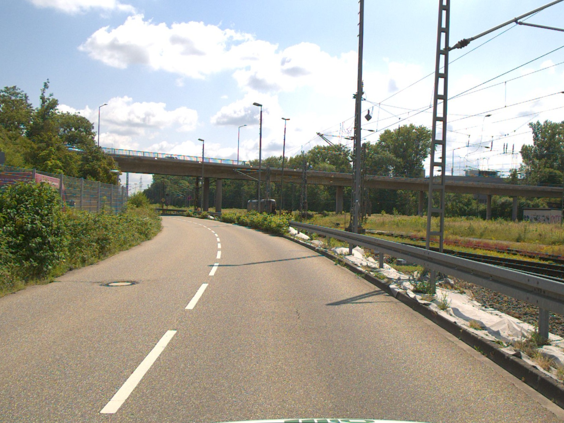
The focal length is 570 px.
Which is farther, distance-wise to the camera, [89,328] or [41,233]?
[41,233]

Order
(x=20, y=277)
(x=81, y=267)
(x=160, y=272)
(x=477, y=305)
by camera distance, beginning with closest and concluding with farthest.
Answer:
(x=477, y=305) < (x=20, y=277) < (x=160, y=272) < (x=81, y=267)

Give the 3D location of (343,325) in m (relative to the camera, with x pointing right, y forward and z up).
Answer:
(0.80, 7.41, -1.42)

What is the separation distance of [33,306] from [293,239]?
62.2 feet

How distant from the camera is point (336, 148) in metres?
45.0

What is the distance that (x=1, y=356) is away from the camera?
5.93m

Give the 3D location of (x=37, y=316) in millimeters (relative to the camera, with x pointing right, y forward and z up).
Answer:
(-3446, 8149, -1405)

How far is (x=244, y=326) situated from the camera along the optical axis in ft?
24.1

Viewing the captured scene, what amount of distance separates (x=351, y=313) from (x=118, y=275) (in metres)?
6.66

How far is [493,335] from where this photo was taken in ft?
21.0

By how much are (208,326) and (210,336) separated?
0.63 metres

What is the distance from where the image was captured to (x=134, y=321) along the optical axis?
784cm

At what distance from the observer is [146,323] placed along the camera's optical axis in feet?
24.8

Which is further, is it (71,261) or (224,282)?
(71,261)

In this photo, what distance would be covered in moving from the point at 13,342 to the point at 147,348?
1634 mm

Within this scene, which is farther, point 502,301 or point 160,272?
point 160,272

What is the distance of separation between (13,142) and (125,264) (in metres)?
57.9

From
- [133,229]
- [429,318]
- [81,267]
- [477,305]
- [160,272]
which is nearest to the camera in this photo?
[429,318]

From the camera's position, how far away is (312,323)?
300 inches

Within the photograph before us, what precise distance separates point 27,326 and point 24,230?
427 cm

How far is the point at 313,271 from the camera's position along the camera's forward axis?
45.4ft

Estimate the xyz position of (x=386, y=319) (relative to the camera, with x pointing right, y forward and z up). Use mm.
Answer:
(1462, 7935, -1443)

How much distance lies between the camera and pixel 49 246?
12.2 m
